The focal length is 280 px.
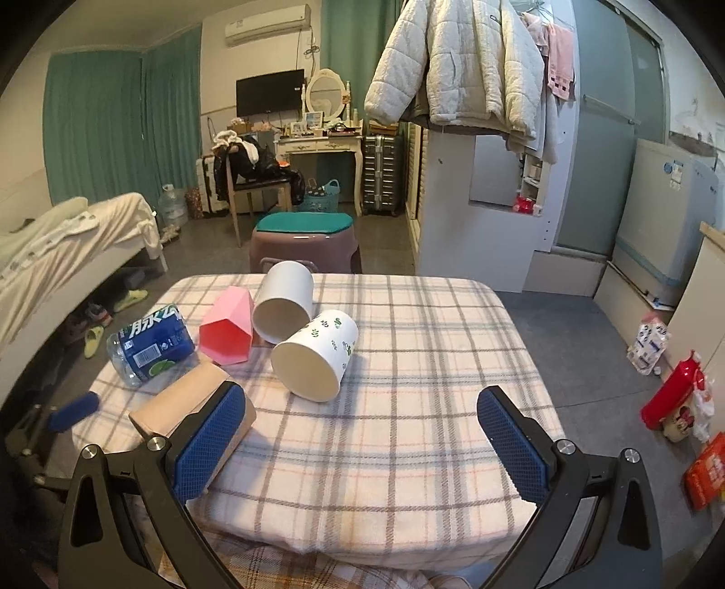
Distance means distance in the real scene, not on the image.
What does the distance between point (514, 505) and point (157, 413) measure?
0.967 ft

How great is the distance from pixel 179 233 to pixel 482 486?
289.7 centimetres

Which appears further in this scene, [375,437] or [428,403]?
[428,403]

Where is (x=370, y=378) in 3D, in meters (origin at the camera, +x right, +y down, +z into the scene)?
(0.008, 0.080, 0.296)

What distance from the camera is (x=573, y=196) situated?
1.080m

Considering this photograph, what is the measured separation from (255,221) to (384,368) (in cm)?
237.0

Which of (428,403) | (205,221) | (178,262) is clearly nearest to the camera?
(428,403)

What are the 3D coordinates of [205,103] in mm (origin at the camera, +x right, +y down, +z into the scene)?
(-1763, -2253, 2153)

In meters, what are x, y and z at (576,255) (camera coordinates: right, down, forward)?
(1.232, -0.280, 1.248)

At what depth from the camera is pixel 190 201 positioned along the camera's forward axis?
2.483 meters

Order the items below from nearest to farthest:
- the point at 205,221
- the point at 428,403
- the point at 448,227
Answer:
1. the point at 428,403
2. the point at 448,227
3. the point at 205,221

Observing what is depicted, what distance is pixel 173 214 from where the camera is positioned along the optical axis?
227.7cm

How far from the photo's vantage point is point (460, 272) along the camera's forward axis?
4.490 feet

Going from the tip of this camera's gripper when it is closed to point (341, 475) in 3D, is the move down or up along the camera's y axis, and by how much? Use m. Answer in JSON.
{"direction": "down", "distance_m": 0.108}

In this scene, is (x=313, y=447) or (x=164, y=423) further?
(x=313, y=447)

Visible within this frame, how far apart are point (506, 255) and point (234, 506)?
1.447 meters

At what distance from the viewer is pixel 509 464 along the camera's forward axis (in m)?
0.074

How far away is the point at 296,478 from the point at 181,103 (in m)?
3.808

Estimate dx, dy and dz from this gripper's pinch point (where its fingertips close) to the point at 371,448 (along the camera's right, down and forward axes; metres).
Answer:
(0.007, 0.092, 0.097)

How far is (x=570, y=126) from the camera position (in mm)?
855

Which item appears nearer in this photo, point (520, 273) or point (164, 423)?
point (164, 423)

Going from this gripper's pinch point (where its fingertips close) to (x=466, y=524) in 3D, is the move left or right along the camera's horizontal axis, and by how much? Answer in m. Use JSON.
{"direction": "right", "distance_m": 0.082}

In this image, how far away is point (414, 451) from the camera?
22.3 cm

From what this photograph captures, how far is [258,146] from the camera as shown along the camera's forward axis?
1.712 metres

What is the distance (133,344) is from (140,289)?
5.502 ft

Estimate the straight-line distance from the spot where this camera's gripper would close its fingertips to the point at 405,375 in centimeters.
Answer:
18.1

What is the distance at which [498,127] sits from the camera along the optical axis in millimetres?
801
